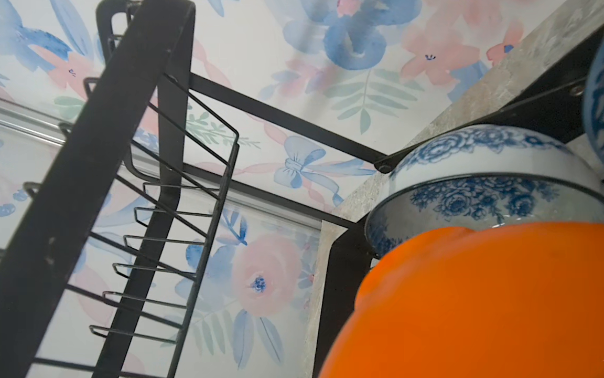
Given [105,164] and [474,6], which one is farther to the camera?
[474,6]

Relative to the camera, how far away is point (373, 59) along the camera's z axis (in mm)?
374

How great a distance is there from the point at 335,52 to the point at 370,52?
0.119 feet

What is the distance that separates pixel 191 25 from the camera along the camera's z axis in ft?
0.592

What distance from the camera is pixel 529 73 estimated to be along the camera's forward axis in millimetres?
281

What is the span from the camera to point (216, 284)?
596mm

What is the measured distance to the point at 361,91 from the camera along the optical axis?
0.412 metres

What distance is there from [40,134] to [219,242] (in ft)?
1.040

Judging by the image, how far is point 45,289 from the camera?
0.317ft

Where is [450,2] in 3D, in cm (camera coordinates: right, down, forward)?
(12.6, -14.6, 31.1)

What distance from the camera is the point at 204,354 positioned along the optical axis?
54.7cm

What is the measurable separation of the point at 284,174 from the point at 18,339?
51.3 centimetres

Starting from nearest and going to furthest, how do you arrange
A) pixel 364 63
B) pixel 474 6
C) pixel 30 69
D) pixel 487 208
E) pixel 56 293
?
pixel 56 293 → pixel 487 208 → pixel 474 6 → pixel 364 63 → pixel 30 69

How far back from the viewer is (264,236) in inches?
25.98

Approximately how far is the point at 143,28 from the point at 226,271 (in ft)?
1.661

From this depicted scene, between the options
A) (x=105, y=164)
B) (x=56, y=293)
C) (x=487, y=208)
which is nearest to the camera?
(x=56, y=293)

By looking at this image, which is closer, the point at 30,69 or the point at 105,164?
the point at 105,164

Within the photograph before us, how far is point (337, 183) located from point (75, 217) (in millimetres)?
497

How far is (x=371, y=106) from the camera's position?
0.427 m

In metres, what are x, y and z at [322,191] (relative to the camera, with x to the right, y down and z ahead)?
(0.035, 0.007, 0.619)

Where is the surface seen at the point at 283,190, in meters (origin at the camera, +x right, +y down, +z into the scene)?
(-0.035, 0.006, 0.643)

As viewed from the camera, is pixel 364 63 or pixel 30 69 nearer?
pixel 364 63

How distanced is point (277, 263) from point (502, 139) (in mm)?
535
